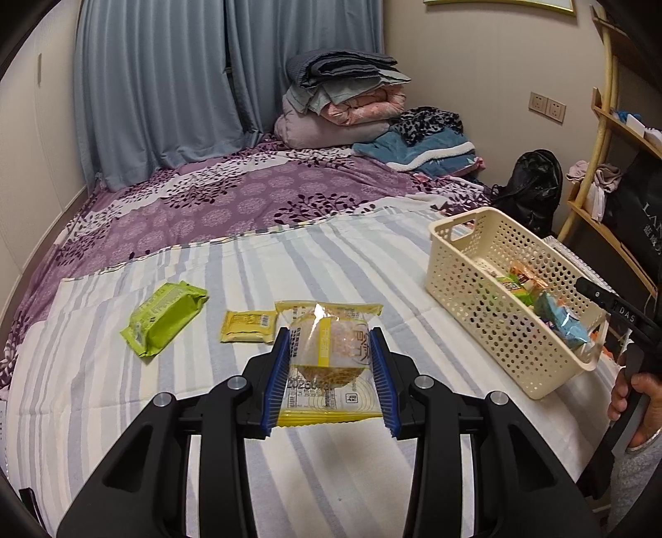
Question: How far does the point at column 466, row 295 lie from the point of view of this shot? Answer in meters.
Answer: 0.291 m.

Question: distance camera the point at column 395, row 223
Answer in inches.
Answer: I'd estimate 22.1 in.

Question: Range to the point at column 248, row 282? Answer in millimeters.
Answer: It's about 406 mm away.

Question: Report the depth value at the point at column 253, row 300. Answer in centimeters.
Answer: Estimated at 37.2 cm.

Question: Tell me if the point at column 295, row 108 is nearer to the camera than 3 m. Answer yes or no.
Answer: yes

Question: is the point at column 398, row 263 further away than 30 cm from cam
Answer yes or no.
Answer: yes

